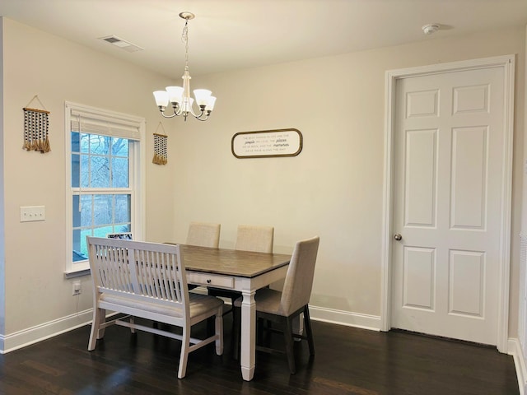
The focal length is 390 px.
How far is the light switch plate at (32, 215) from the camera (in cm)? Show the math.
Edges: (19, 214), (45, 213)
Real span ≈ 20.6 cm
Span in the image = √((45 - 19)² + (214 - 213)²) = 26 px
Distance = focal length × real span / span in the image = 390 × 20.6 / 26 = 309.0 cm
